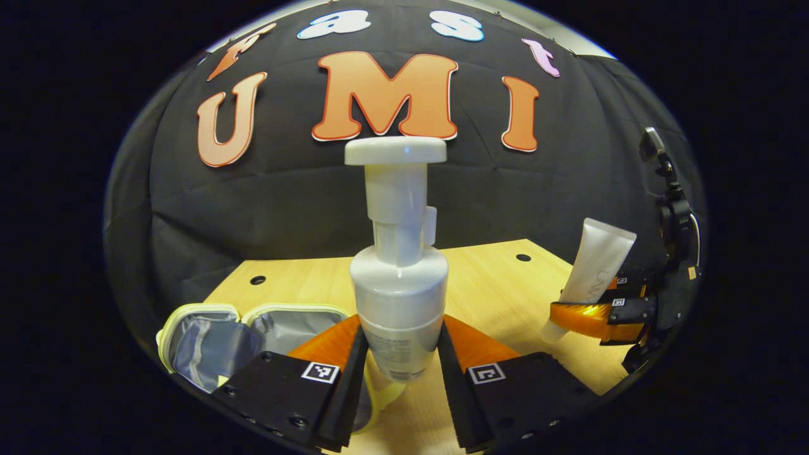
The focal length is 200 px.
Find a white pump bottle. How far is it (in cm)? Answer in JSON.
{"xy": [398, 278], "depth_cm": 8.3}
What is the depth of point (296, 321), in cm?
32.2
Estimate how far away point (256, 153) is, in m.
0.414
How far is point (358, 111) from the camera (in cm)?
42.1
